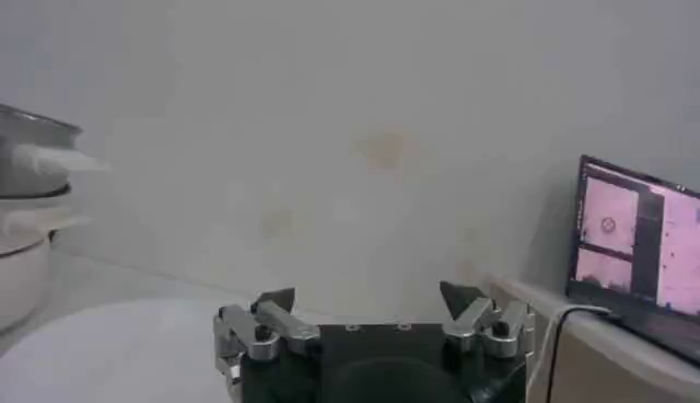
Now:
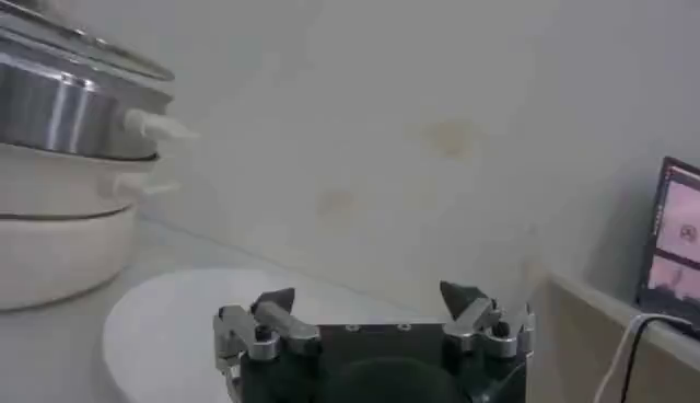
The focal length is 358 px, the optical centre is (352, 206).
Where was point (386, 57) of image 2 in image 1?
[313, 76]
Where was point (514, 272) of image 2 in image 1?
[456, 275]
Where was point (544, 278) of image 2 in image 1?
[483, 280]
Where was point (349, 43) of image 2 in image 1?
[275, 64]
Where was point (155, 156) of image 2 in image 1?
[65, 189]
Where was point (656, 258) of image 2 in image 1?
[581, 251]
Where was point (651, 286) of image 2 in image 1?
[578, 278]
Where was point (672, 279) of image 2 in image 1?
[596, 270]
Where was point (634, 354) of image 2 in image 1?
[557, 345]
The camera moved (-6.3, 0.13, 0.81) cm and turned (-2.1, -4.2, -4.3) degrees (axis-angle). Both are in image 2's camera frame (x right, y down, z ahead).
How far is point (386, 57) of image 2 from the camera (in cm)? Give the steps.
In image 1: (313, 76)
Lens distortion: small
With the camera's turn undone = (313, 76) rotated by (2.1, 4.2, 4.3) degrees = (349, 60)
Shift in x = 349 - 386 = -37 px
Pixels from centre = 349 - 352 = -3 px
Depth = (focal length * move right - pixels from centre * move ahead) / shift = (358 * (-6.3) - (-3) * 0.81) / (-37) = (-2255.4 - (-2.43)) / (-37) = -2252.97 / (-37) = 60.9 cm
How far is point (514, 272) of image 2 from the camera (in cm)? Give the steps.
In image 1: (456, 275)
Lens distortion: small
With the camera's turn undone = (456, 275) rotated by (2.1, 4.2, 4.3) degrees = (479, 272)
Shift in x = 479 - 514 = -35 px
Pixels from centre = 479 - 352 = 127 px
Depth = (focal length * move right - pixels from centre * move ahead) / shift = (358 * (-6.3) - 127 * 0.81) / (-35) = (-2255.4 - 102.87) / (-35) = -2358.27 / (-35) = 67.4 cm
